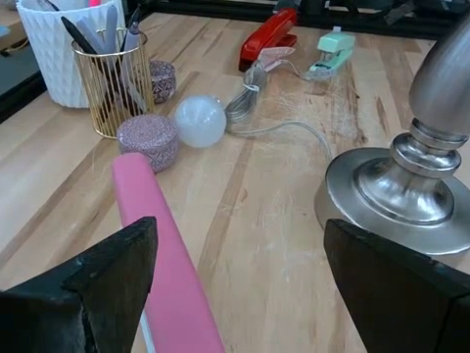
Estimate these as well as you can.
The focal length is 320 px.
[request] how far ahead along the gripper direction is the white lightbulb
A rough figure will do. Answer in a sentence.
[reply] Ignoring sideways offset, the white lightbulb is ahead of the fingertips along the approach axis by 246 millimeters.
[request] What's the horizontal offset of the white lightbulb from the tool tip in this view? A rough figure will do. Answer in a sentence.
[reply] The sideways correction needed to align the end effector with the white lightbulb is 16 millimeters to the left.
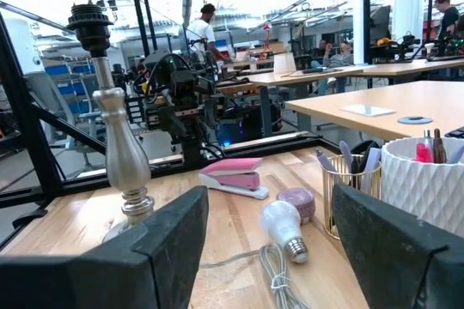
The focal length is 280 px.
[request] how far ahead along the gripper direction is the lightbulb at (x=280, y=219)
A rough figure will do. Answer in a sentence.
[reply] Ignoring sideways offset, the lightbulb at (x=280, y=219) is ahead of the fingertips along the approach axis by 228 millimeters.
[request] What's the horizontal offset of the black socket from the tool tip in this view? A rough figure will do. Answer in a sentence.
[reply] The sideways correction needed to align the end effector with the black socket is 194 millimeters to the left.
